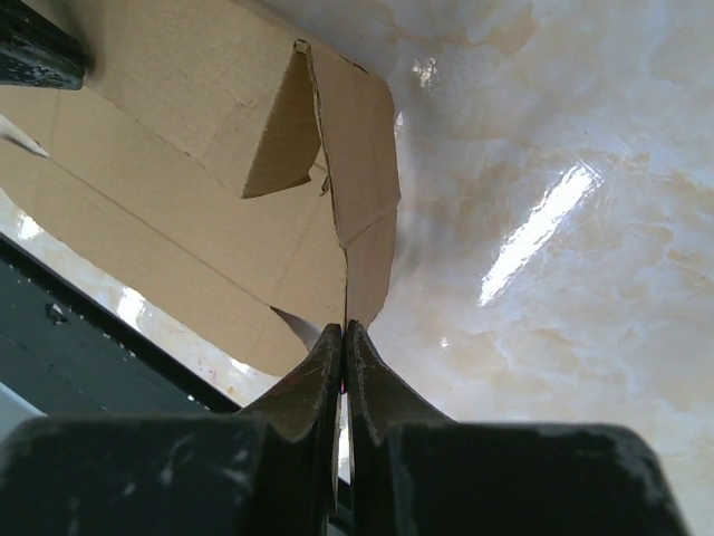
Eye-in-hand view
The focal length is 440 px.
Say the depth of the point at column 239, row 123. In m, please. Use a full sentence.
The photo places the point at column 239, row 123 at a depth of 0.13 metres.
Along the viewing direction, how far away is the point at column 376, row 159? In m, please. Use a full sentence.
The depth of the point at column 376, row 159 is 0.18 metres.
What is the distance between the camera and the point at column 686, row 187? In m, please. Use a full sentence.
The point at column 686, row 187 appears at a camera distance of 0.19 metres.
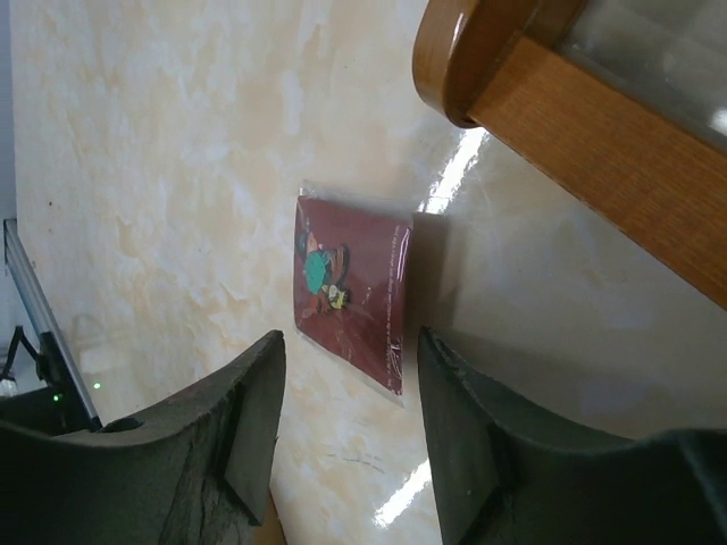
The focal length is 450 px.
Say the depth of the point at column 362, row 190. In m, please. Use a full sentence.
The photo places the point at column 362, row 190 at a depth of 0.16 metres.
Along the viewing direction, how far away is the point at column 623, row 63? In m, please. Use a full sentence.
The depth of the point at column 623, row 63 is 0.10 metres.
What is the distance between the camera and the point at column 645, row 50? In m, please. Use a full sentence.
The point at column 645, row 50 appears at a camera distance of 0.10 metres.
